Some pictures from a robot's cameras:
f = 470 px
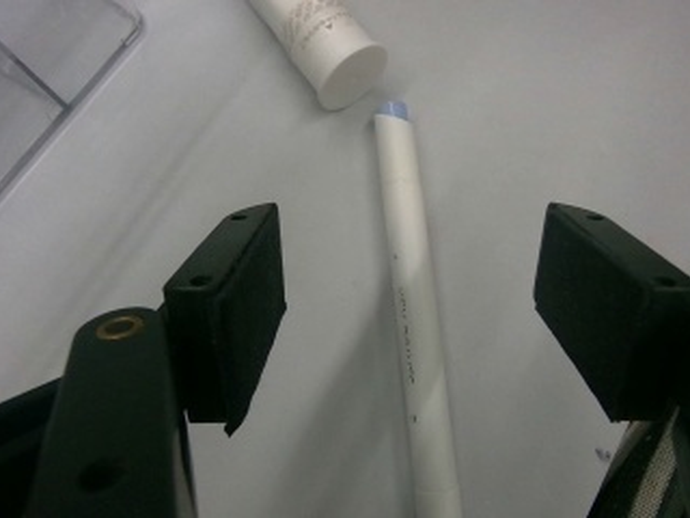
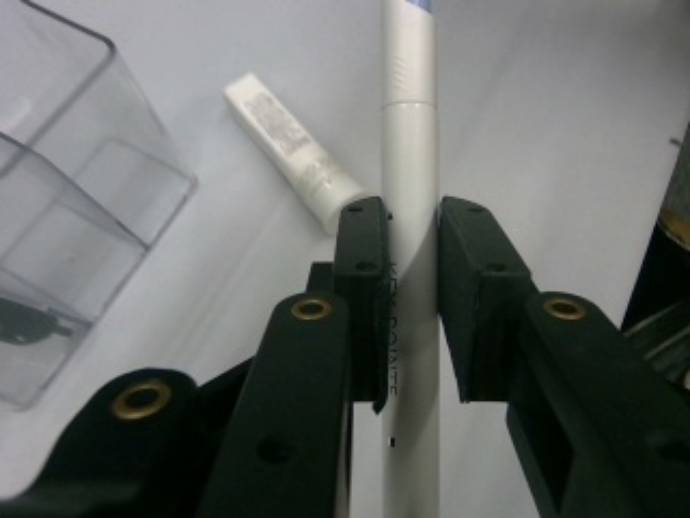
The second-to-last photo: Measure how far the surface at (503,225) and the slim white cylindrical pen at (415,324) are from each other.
about 48 mm
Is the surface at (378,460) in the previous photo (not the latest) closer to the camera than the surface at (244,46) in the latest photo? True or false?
true
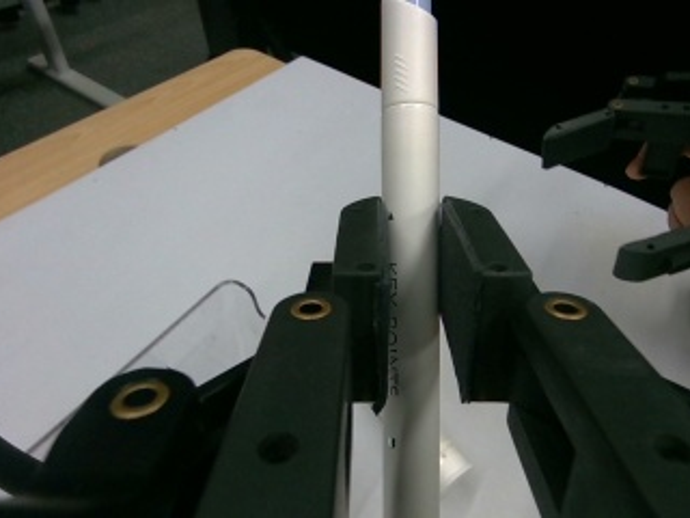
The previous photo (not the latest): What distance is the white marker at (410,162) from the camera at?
about 88 mm
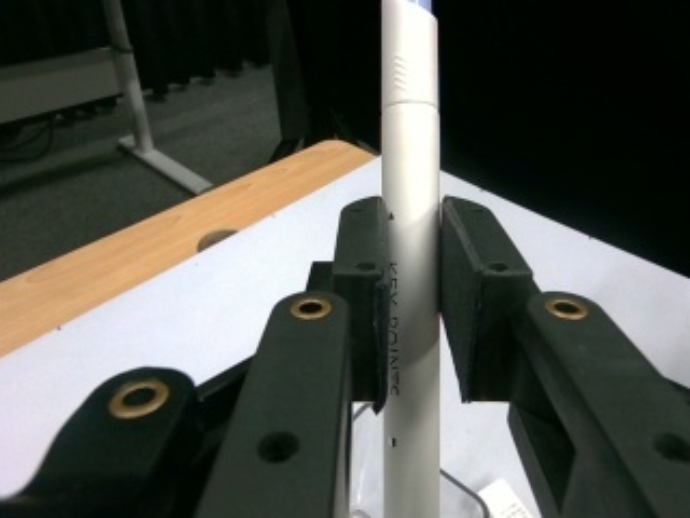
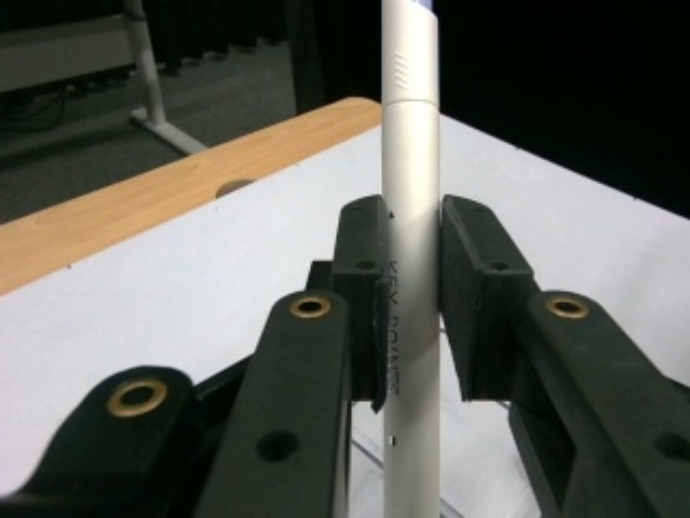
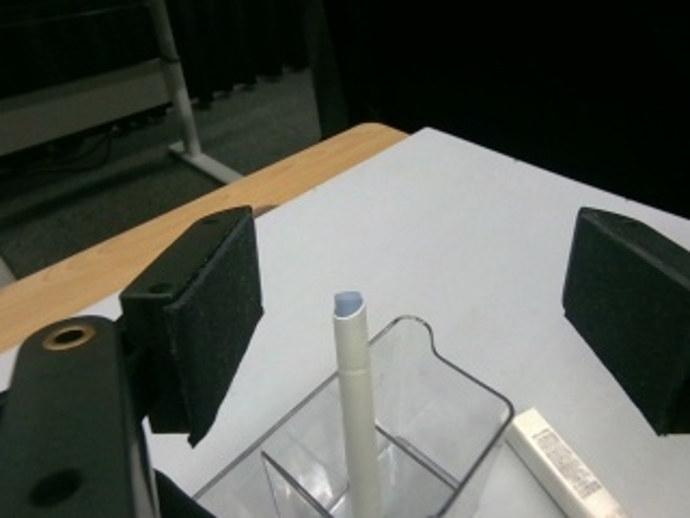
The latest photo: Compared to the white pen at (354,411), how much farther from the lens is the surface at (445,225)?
about 248 mm
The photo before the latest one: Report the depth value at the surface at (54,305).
about 286 mm
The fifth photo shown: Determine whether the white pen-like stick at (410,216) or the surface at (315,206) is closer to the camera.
the white pen-like stick at (410,216)
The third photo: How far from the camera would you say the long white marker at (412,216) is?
about 89 mm
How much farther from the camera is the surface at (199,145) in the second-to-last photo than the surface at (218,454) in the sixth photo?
1372 mm
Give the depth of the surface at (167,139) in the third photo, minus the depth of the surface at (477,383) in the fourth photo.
362 mm
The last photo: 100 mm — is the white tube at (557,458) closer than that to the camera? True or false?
false
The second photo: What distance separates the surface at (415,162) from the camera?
about 88 mm
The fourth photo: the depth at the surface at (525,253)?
about 434 mm
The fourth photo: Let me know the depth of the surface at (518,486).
about 266 mm
